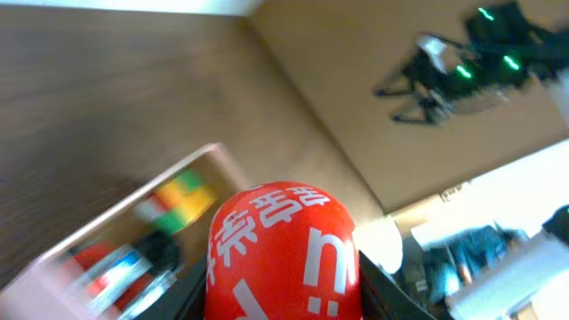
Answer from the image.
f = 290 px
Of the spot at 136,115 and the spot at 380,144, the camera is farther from the spot at 380,144.
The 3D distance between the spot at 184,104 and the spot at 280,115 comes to 29.2 cm.
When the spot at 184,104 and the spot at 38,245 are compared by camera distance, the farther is the spot at 184,104.
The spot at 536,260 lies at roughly 41.7 cm from the camera.
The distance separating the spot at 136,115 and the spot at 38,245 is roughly 18.9 cm.
